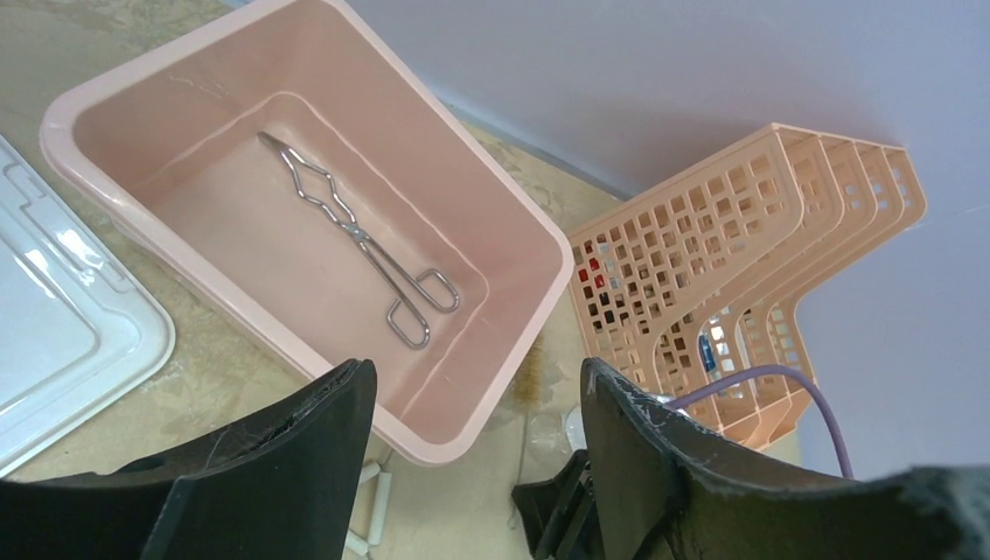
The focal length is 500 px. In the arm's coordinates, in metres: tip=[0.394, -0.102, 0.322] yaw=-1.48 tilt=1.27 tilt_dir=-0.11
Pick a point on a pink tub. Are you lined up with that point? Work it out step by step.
Pink tub: at (286, 70)
Spot straight below the gripper: (276, 440)
Error right in the image ~ -0.051 m
Error up in the image ~ 0.275 m
Image right, in the arm's axes = (cos(yaw), sin(yaw)) = (cos(-1.48), sin(-1.48)) = (0.091, -0.996)
Image up, in the arm's axes = (-sin(yaw), cos(yaw)) = (0.996, 0.091)
Move = error right * image right + error up * image up = -0.051 * (0.091, -0.996) + 0.275 * (0.996, 0.091) = (0.269, 0.076) m
New position = tip + move = (0.394, -0.102) + (0.269, 0.076) = (0.663, -0.026) m
Distance to move = sqrt(0.269**2 + 0.076**2) = 0.280 m
Lined up (within 0.02 m)? 0.280 >= 0.02, so no
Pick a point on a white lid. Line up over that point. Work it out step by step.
White lid: at (88, 338)
Spot straight below the gripper: (276, 440)
Error right in the image ~ -0.129 m
Error up in the image ~ 0.057 m
Image right, in the arm's axes = (cos(yaw), sin(yaw)) = (cos(-1.48), sin(-1.48)) = (0.091, -0.996)
Image up, in the arm's axes = (-sin(yaw), cos(yaw)) = (0.996, 0.091)
Move = error right * image right + error up * image up = -0.129 * (0.091, -0.996) + 0.057 * (0.996, 0.091) = (0.045, 0.134) m
New position = tip + move = (0.394, -0.102) + (0.045, 0.134) = (0.439, 0.032) m
Distance to move = sqrt(0.045**2 + 0.134**2) = 0.141 m
Lined up to begin with (within 0.02 m)? 0.141 >= 0.02, so no
